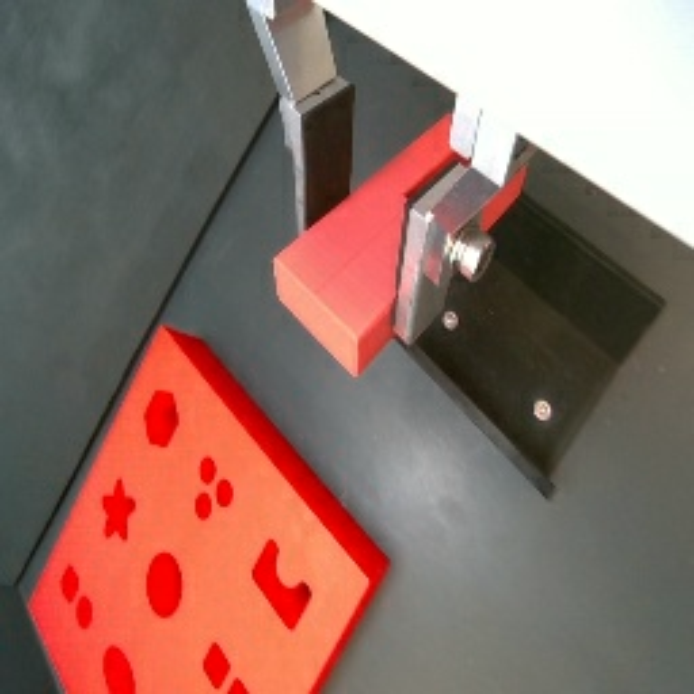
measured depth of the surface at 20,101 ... 34.0 cm
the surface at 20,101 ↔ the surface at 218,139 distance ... 15.5 cm
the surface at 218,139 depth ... 38.7 cm
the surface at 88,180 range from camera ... 36.8 cm
